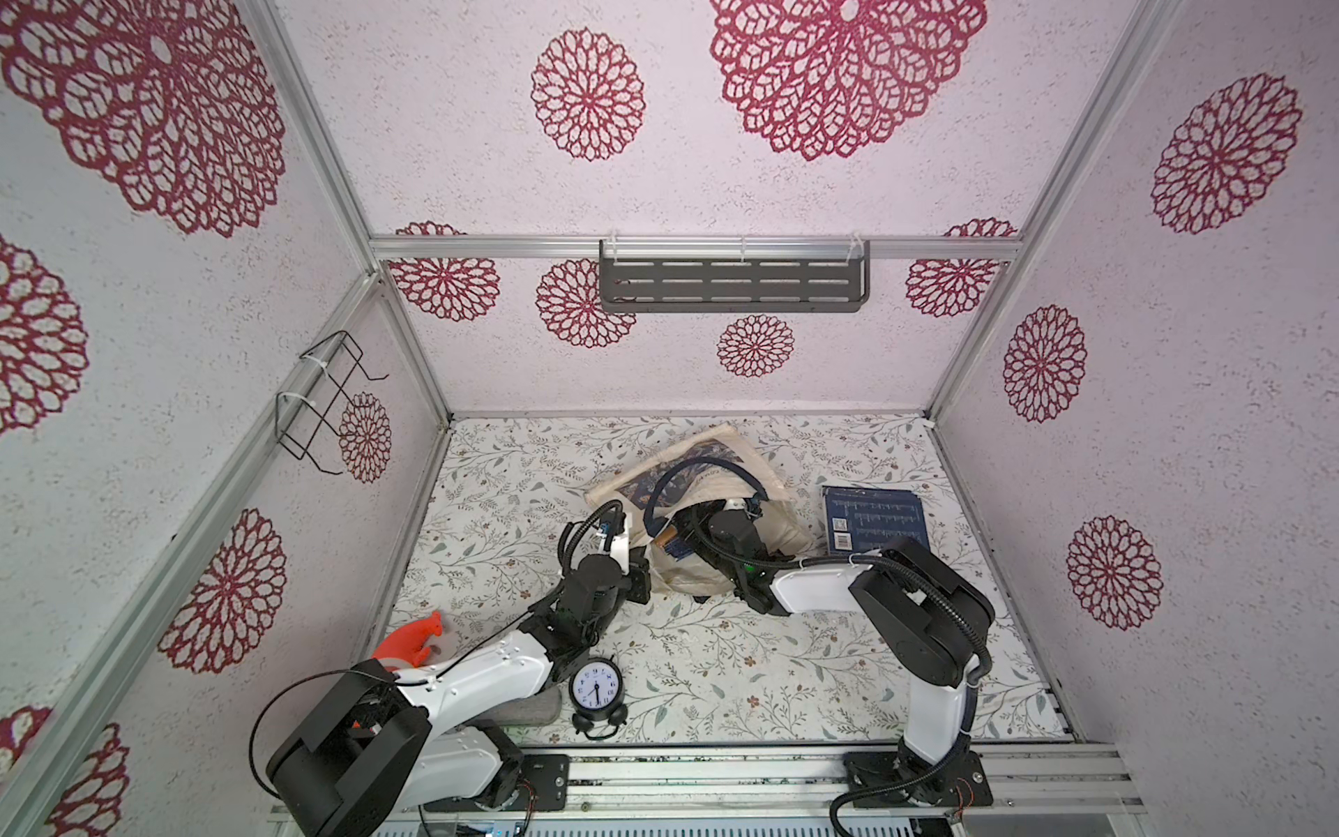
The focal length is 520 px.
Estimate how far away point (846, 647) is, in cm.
88.8
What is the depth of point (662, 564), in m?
0.974
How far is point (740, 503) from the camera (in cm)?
87.2
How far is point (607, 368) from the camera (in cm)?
118.7
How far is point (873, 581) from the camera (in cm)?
53.0
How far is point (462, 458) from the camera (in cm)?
115.3
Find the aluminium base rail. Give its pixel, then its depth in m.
(1032, 779), 0.770 m
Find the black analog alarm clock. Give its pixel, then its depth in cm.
(595, 685), 81.6 cm
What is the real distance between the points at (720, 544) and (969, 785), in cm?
49.8
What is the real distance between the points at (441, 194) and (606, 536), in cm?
66.3
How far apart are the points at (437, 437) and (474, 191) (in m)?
0.595
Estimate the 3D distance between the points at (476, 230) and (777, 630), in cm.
89.1
